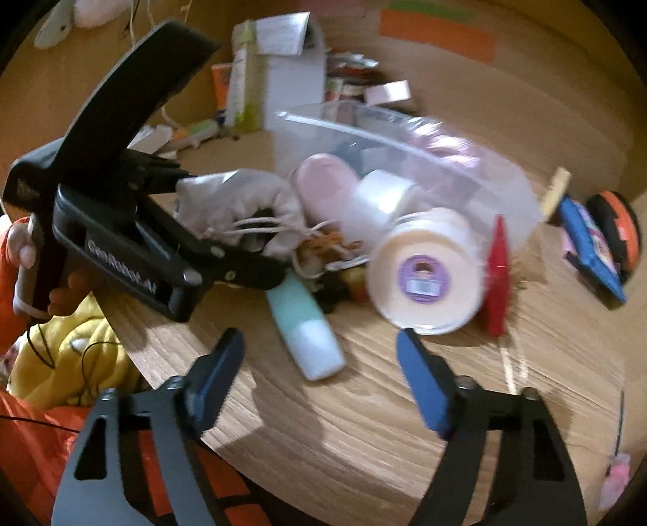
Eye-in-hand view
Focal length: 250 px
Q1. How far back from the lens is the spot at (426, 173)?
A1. 17.1cm, roughly.

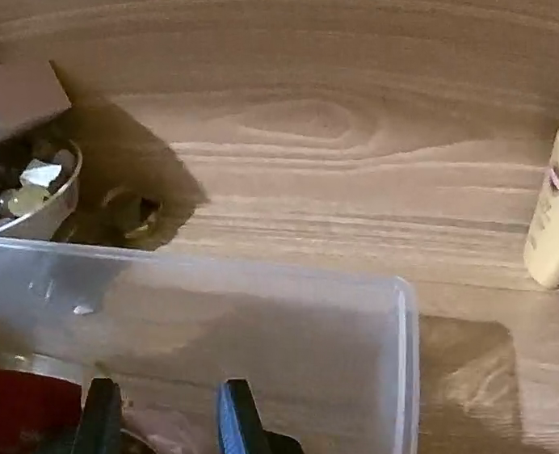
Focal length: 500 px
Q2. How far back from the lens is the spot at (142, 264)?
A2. 16.7cm, roughly.

